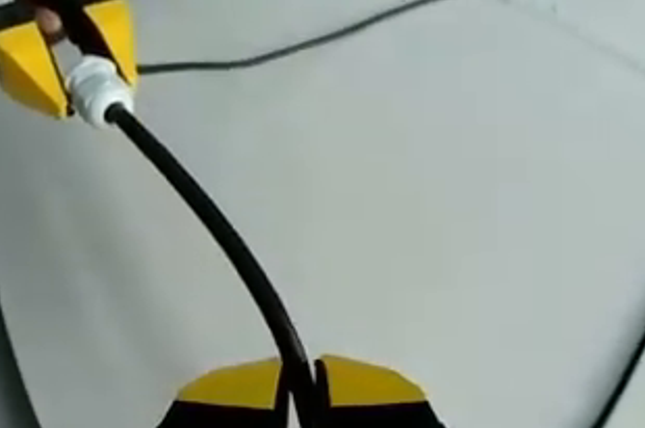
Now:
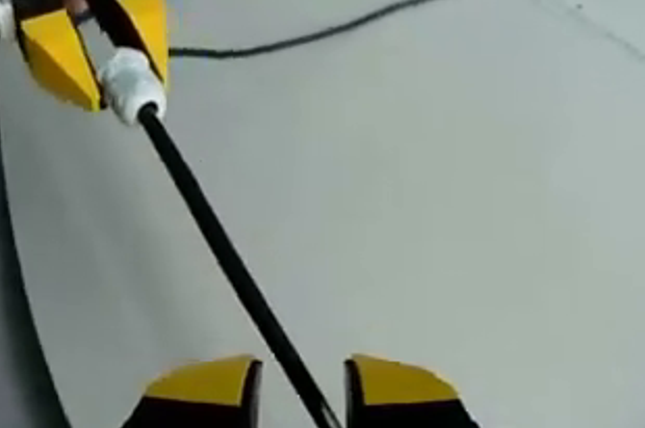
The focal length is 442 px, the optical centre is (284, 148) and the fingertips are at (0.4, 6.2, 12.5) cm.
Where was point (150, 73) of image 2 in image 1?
[117, 77]
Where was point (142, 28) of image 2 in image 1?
[109, 36]
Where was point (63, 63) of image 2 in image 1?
[31, 71]
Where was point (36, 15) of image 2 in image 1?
[7, 27]
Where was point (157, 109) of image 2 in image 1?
[125, 108]
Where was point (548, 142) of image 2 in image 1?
[528, 144]
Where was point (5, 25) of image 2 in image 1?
out of view
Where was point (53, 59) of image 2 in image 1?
[21, 67]
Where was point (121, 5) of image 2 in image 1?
[89, 15]
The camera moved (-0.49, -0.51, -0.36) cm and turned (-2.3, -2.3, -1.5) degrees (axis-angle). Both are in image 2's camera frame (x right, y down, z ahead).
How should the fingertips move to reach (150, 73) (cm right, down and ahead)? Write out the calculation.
Match in image 1: (117, 77)
Lens distortion: too large to triangulate
Estimated depth ≈ 15.3 cm
Right of the camera ≈ -4.8 cm
Down from the camera ≈ -2.7 cm
Offset = (right, down, depth) − fingertips = (-4.8, -2.7, 15.3) − (0.4, 6.2, 12.5) = (-5.2, -8.9, 2.8) cm
Would closing now pinch that exact spot? no
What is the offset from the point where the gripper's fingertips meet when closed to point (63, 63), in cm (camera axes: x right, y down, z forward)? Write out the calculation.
Match in image 1: (31, 71)
Lens distortion: too large to triangulate
Estimated depth ≈ 14.9 cm
Right of the camera ≈ -8.3 cm
Down from the camera ≈ -3.2 cm
Offset = (right, down, depth) − fingertips = (-8.3, -3.2, 14.9) − (0.4, 6.2, 12.5) = (-8.7, -9.4, 2.4) cm
Would closing now pinch that exact spot? no
